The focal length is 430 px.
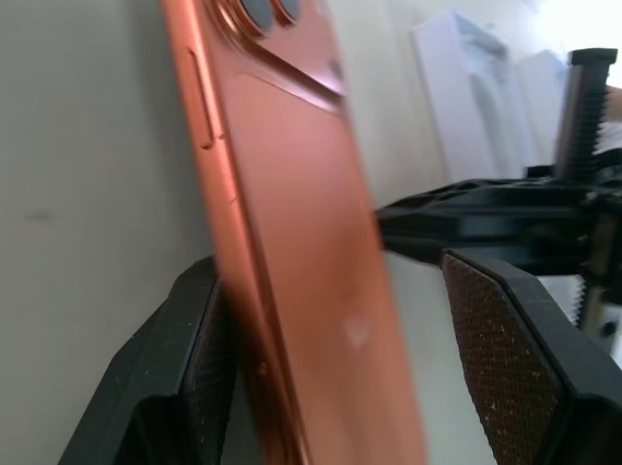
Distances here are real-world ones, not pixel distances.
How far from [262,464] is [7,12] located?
98 mm

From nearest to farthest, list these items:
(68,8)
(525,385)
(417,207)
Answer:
(525,385) < (68,8) < (417,207)

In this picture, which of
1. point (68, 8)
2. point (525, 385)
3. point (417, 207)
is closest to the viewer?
point (525, 385)

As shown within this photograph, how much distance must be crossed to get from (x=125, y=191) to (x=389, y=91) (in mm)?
135

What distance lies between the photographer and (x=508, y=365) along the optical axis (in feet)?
0.231

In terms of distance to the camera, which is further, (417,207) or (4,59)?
(417,207)

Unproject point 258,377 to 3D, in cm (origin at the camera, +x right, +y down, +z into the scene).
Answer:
(-1.0, 2.7, 8.1)

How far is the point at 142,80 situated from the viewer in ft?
0.309

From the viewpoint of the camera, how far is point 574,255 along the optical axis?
5.77 inches

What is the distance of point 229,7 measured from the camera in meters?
0.091

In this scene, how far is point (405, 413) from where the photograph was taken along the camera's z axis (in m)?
0.128

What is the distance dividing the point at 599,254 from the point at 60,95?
0.511 feet

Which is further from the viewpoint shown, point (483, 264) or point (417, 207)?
point (417, 207)

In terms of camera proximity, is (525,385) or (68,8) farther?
(68,8)

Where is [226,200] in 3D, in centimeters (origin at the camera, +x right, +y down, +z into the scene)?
(-1.6, -0.6, 8.1)

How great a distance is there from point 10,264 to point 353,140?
0.107m

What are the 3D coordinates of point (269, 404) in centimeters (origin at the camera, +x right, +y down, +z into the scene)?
(-0.8, 3.2, 8.1)

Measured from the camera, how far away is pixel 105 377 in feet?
0.216

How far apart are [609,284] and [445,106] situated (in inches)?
4.61

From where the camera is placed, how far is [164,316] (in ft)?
0.243

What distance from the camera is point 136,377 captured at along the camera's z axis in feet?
0.208

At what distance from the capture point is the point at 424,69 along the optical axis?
0.216m

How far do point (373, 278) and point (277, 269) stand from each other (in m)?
0.052
